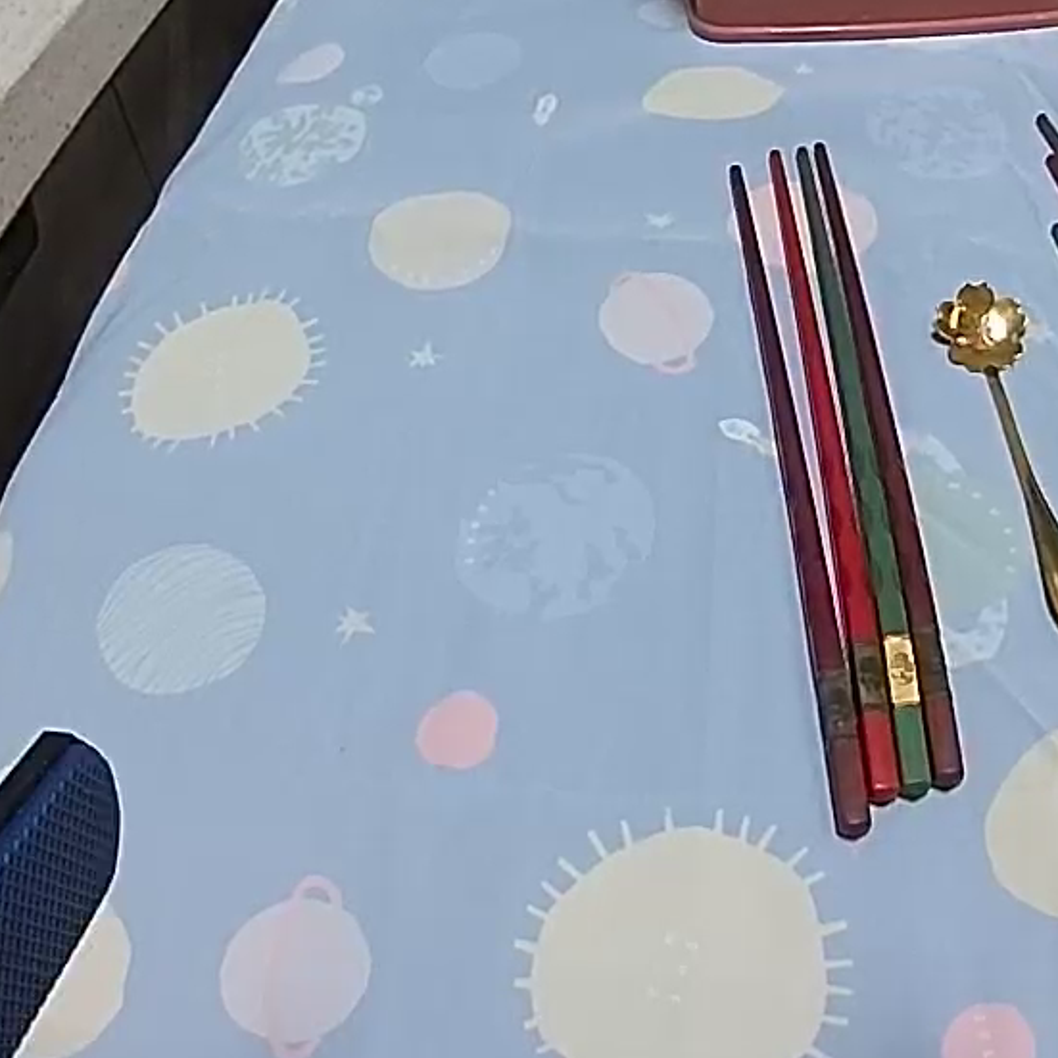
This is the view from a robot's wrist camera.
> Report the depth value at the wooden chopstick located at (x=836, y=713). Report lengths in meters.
Depth: 0.256 m.
